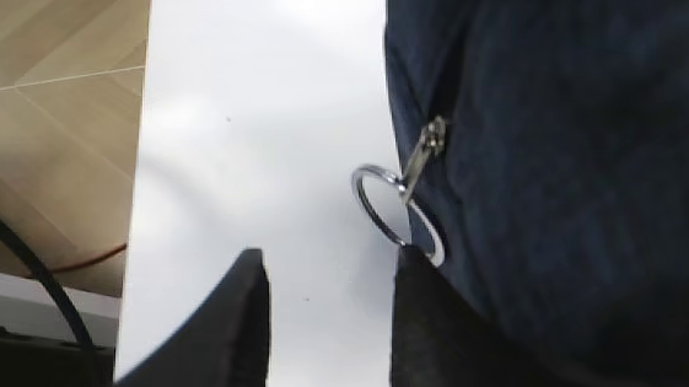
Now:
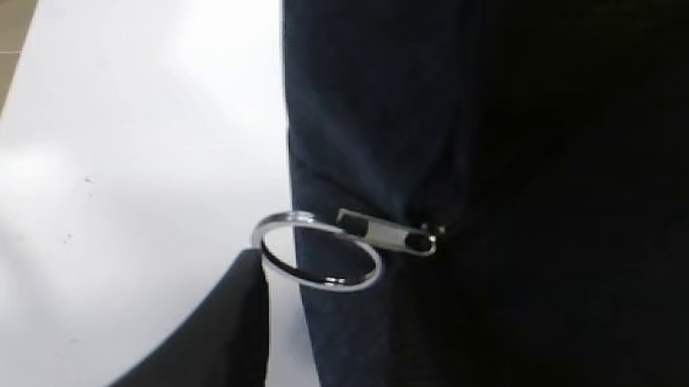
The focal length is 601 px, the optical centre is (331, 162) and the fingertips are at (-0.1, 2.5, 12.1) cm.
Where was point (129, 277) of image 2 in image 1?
[279, 191]
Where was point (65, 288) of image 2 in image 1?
[229, 206]
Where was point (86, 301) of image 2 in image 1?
[249, 214]
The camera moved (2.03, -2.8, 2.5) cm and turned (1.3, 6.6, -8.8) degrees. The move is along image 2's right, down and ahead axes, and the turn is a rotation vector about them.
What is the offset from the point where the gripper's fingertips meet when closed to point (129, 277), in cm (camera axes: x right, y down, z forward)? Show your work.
Same point in image 1: (279, 191)
Lens distortion: small
Without the rotation = (279, 191) rotated by (-1.3, -6.6, 8.8) degrees = (203, 191)
Disparity in y = 191 − 277 = -86 px
Pixels from centre = 191 − 162 = 29 px
Depth = (focal length × move down − pixels from centre × move ahead) ÷ disparity = (601 × (-2.8) − 29 × 2.5) ÷ (-86) = (-1682.8 − 72.5) ÷ (-86) = -1755.3 ÷ (-86) = 20.4 cm
Right of the camera = (x − centre x) × depth ÷ focal length = (129 − 331) × 20.4 ÷ 601 = -6.9 cm
Down from the camera = (y − centre y) × depth ÷ focal length = (277 − 162) × 20.4 ÷ 601 = 3.9 cm
Offset = (right, down, depth) − fingertips = (-6.9, 3.9, 20.4) − (-0.1, 2.5, 12.1) = (-6.8, 1.4, 8.3) cm
Would closing now pinch that exact spot? no
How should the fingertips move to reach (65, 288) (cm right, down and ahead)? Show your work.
Same point in image 1: (229, 206)
Lens distortion: small
Without the rotation = (229, 206) rotated by (-1.3, -6.6, 8.8) degrees = (149, 199)
Disparity in y = 199 − 288 = -89 px
Pixels from centre = 199 − 162 = 37 px
Depth = (focal length × move down − pixels from centre × move ahead) ÷ disparity = (601 × (-2.8) − 37 × 2.5) ÷ (-89) = (-1682.8 − 92.5) ÷ (-89) = -1775.3 ÷ (-89) = 19.9 cm
Right of the camera = (x − centre x) × depth ÷ focal length = (65 − 331) × 19.9 ÷ 601 = -8.8 cm
Down from the camera = (y − centre y) × depth ÷ focal length = (288 − 162) × 19.9 ÷ 601 = 4.2 cm
Offset = (right, down, depth) − fingertips = (-8.8, 4.2, 19.9) − (-0.1, 2.5, 12.1) = (-8.7, 1.7, 7.8) cm
Would closing now pinch that exact spot? no
